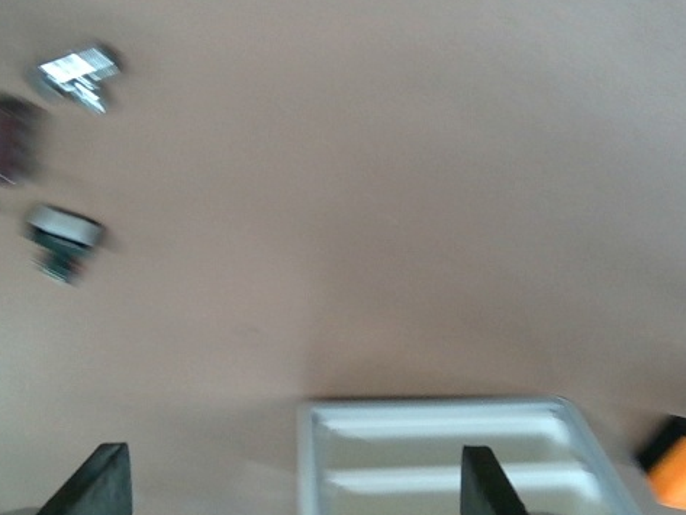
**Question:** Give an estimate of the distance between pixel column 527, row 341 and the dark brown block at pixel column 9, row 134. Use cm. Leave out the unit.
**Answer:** 48.9

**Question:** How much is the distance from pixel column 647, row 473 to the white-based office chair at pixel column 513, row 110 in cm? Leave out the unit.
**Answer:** not found

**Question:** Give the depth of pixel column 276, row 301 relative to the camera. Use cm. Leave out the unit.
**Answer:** 51.8

